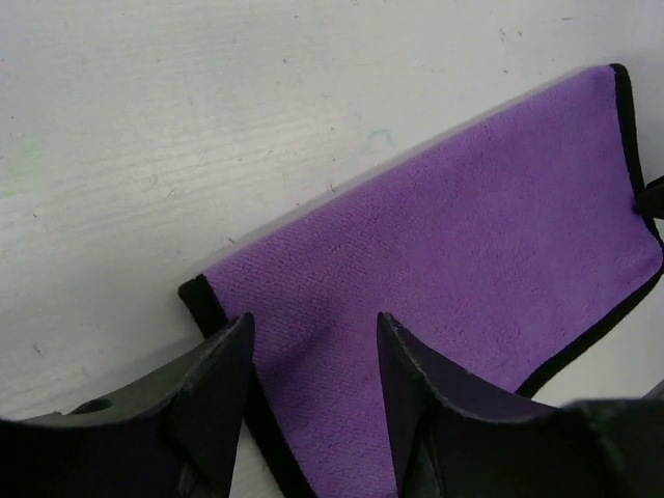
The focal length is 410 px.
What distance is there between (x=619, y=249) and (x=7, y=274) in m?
0.323

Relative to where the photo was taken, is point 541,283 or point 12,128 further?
point 541,283

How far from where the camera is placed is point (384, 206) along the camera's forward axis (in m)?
0.189

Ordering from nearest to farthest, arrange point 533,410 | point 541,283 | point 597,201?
point 533,410
point 541,283
point 597,201

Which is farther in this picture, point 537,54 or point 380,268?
point 537,54

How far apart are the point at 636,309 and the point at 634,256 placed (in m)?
0.048

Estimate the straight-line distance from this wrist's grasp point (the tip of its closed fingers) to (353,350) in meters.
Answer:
0.039

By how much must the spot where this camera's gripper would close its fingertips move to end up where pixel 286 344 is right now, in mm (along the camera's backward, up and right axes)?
(-18, -14, -13)

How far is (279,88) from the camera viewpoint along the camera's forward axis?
0.169 m

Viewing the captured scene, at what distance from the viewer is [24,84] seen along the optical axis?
13.0cm

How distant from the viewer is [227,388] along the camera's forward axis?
104 mm

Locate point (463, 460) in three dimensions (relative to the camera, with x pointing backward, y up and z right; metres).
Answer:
(-0.051, -0.027, 0.016)

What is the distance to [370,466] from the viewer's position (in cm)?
18.1

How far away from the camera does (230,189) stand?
16.0cm

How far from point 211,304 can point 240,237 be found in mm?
29

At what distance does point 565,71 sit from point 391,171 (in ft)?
0.505

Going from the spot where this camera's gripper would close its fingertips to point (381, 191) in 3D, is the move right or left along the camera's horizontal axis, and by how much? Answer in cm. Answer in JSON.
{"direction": "right", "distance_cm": 2.8}

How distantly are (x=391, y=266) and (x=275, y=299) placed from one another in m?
0.058

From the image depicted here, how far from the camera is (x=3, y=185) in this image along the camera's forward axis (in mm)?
127

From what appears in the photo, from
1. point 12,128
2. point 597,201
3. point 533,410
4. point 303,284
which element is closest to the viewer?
point 533,410

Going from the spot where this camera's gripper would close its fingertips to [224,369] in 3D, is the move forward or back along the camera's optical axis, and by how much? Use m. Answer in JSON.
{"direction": "back", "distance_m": 0.044}

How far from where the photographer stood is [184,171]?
5.98 inches

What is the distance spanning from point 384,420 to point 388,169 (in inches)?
4.61

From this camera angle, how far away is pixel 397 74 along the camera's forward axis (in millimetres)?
196

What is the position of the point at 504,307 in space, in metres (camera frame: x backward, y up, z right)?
(-0.222, -0.030, 0.092)

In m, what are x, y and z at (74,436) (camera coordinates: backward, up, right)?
(-0.043, -0.020, -0.028)

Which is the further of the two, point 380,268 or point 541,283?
point 541,283
